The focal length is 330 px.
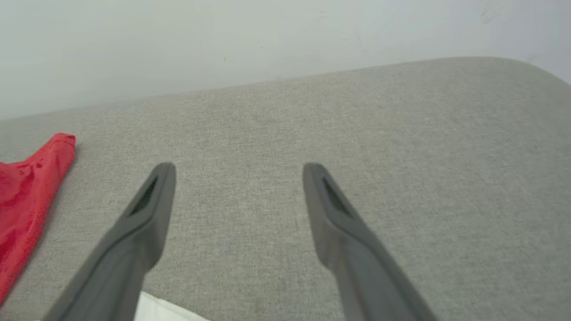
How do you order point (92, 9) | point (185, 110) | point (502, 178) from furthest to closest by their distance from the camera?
1. point (92, 9)
2. point (185, 110)
3. point (502, 178)

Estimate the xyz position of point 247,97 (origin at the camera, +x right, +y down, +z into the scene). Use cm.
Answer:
(-4.7, -7.9, 39.2)

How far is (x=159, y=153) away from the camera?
306 millimetres

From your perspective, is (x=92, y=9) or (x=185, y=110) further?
(x=92, y=9)

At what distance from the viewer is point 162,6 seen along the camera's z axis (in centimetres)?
49.0

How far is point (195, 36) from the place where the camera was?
1.736 feet

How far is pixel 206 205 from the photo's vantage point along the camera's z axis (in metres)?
0.25

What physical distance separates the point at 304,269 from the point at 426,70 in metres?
0.31

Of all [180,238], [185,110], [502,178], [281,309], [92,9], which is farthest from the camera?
[92,9]

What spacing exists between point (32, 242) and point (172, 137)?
0.517 feet

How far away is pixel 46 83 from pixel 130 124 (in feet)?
1.14

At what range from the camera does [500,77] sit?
0.39 m

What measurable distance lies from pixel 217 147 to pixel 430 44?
468 mm

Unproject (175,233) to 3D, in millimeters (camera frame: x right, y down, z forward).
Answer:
(-83, 55, 234)

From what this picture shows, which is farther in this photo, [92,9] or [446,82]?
[92,9]

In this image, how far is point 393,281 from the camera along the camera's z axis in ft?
0.24

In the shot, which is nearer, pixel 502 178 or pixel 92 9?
pixel 502 178

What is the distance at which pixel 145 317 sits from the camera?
0.615 ft

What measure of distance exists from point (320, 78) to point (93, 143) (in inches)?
11.30

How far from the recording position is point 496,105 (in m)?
0.34

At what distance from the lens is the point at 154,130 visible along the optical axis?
1.120ft

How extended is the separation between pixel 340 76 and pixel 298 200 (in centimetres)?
22.7

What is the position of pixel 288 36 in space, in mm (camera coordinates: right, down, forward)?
(5, -213, 553)
